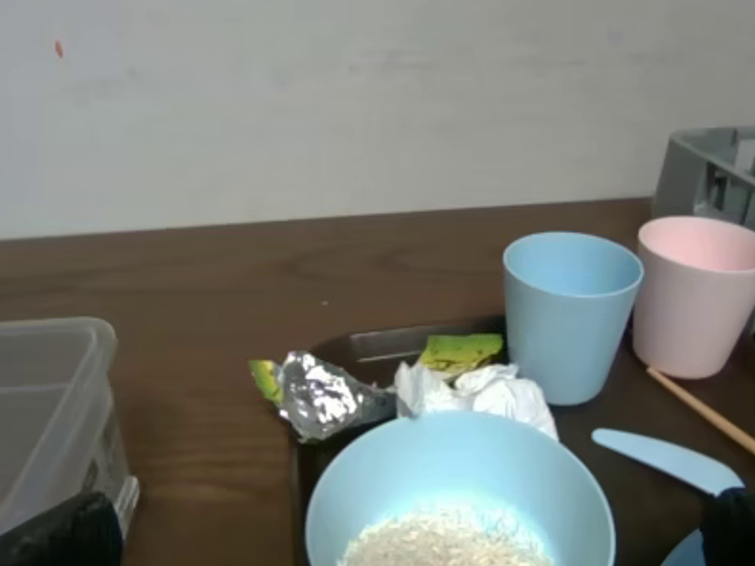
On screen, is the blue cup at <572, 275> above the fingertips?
Yes.
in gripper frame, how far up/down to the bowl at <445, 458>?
Shift 11.7cm down.
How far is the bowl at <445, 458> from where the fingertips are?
I estimate 19.4cm.
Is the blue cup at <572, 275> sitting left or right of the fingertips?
Confirmed: right.
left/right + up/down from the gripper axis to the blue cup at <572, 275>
Move the gripper 9.4cm right and 7.5cm down.
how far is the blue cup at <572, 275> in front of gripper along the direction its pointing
26.8cm more.
